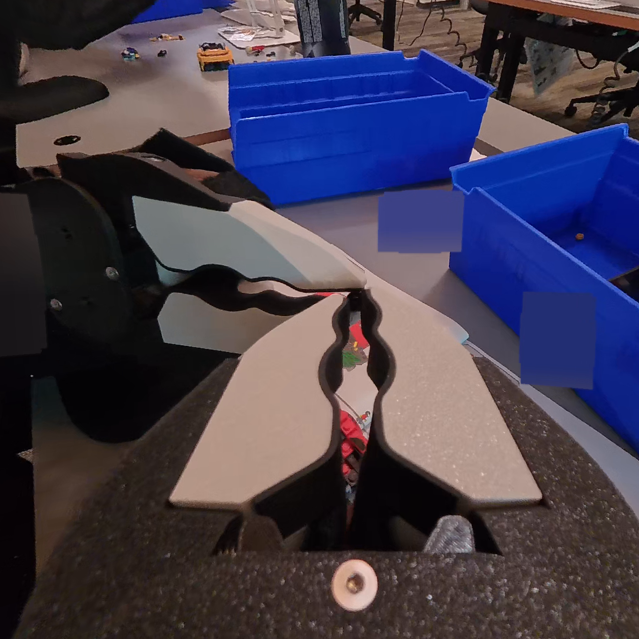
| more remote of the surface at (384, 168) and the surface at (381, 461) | The surface at (384, 168) |
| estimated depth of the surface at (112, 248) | 6 inches |
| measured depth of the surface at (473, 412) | 3 inches |
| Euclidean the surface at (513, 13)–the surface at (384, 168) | 76 inches |
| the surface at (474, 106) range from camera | 16 inches |
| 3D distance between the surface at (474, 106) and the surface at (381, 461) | 18 inches |
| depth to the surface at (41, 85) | 28 inches |
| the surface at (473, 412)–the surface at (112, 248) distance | 6 inches |
